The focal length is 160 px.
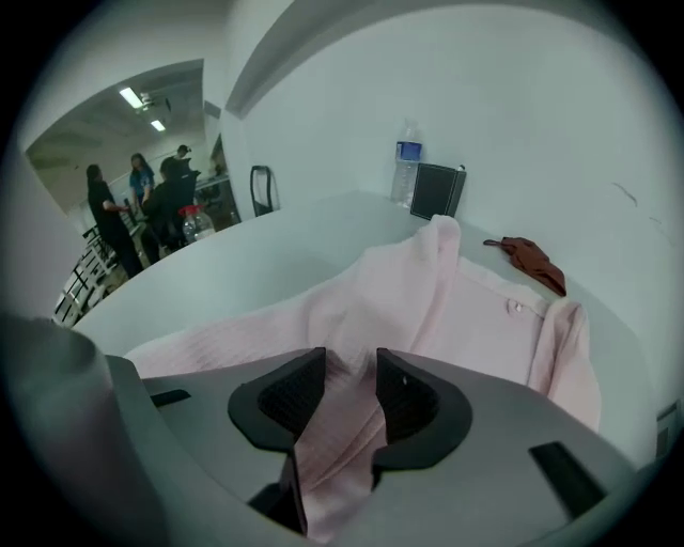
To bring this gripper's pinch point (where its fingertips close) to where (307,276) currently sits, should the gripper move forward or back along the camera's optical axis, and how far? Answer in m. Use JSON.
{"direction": "forward", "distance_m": 0.087}

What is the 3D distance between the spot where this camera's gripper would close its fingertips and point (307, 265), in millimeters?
128

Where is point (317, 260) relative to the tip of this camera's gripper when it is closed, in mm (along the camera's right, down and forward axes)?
(-33, -70, 111)

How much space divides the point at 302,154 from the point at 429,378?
0.90m

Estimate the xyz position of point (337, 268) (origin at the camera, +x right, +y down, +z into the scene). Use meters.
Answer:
(-0.013, -0.004, 0.204)

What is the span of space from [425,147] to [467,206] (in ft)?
0.59

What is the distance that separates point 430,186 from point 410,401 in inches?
14.44

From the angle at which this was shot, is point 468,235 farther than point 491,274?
Yes

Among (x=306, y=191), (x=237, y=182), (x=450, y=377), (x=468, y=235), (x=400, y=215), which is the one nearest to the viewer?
(x=450, y=377)

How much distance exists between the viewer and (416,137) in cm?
32.3

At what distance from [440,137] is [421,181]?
0.459ft

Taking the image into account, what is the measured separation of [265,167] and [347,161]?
2.820ft

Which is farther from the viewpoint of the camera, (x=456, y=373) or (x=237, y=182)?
(x=237, y=182)

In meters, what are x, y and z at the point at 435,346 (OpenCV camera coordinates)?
(0.081, 0.068, 0.129)

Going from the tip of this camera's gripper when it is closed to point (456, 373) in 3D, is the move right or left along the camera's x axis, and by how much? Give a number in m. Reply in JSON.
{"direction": "right", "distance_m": 0.062}

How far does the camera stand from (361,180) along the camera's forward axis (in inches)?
20.14

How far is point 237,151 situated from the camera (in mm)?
1194

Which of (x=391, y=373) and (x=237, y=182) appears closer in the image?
(x=391, y=373)

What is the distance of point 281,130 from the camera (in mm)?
695

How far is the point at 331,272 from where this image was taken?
0.646 feet

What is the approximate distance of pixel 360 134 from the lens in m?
0.42

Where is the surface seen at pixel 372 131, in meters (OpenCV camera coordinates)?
(0.076, -0.424, 0.394)

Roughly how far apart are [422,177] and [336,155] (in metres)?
0.40

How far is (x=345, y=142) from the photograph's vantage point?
479mm

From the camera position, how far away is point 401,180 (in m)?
0.37

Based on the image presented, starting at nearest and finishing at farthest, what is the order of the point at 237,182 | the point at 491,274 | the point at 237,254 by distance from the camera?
1. the point at 491,274
2. the point at 237,254
3. the point at 237,182

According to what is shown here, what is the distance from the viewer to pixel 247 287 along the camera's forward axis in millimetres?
176
